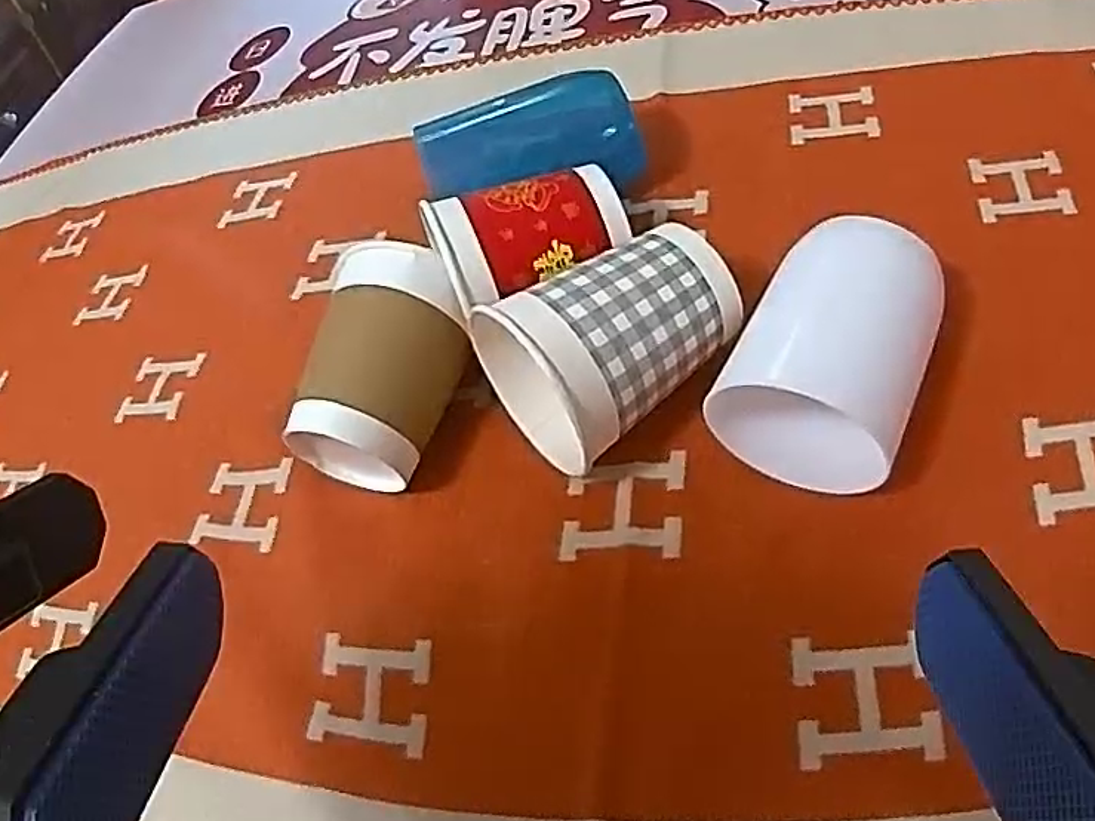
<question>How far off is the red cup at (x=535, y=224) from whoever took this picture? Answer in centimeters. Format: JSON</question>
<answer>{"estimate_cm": 37.3}</answer>
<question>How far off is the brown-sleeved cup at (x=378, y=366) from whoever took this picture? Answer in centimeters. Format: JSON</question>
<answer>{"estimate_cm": 34.7}</answer>
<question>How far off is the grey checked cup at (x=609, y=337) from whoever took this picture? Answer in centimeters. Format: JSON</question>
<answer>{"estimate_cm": 31.8}</answer>
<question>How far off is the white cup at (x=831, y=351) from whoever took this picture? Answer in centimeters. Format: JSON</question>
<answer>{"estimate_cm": 28.9}</answer>
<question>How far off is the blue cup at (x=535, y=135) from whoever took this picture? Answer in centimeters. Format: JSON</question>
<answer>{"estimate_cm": 42.2}</answer>
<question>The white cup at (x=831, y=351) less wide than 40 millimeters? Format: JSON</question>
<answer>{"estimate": false}</answer>
